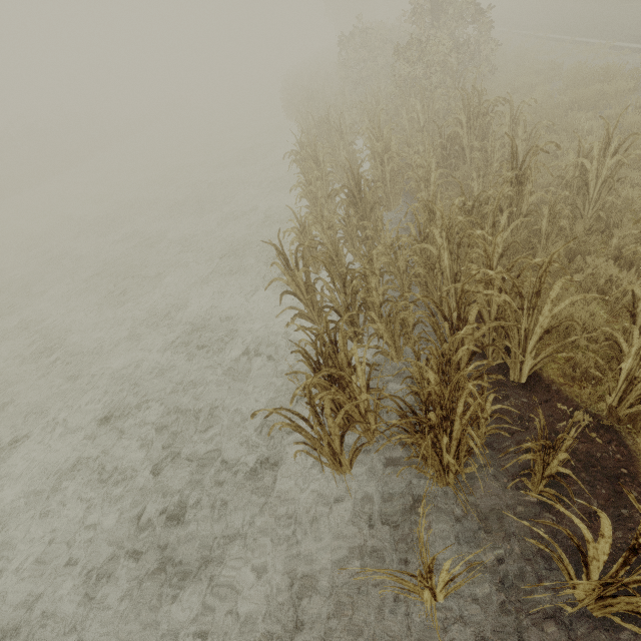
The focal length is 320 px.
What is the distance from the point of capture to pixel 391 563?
10.2ft

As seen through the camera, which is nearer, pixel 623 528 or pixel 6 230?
pixel 623 528

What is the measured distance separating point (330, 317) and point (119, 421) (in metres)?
4.11

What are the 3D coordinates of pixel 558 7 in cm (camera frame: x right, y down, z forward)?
(1577, -2075, 2125)

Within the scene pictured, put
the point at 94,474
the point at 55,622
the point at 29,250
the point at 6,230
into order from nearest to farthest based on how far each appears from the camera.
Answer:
the point at 55,622
the point at 94,474
the point at 29,250
the point at 6,230

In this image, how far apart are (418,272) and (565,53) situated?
51.8ft

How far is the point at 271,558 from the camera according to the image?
3445mm

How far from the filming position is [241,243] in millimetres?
9500

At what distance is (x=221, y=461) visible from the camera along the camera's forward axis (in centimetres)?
446

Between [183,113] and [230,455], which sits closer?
[230,455]

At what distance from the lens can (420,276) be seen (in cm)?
505

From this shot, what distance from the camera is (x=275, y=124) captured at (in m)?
22.5

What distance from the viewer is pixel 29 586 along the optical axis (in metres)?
3.96

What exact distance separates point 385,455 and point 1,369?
9744 millimetres

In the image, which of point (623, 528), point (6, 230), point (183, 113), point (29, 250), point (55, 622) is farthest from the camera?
point (183, 113)

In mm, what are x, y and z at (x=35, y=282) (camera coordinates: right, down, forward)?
(-10690, -1409, 12023)

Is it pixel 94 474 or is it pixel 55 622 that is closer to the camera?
pixel 55 622

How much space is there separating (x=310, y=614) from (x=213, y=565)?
122 cm

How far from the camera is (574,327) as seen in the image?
3.91m

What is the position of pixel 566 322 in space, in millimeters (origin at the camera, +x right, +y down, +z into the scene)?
(2385, 15, 3109)
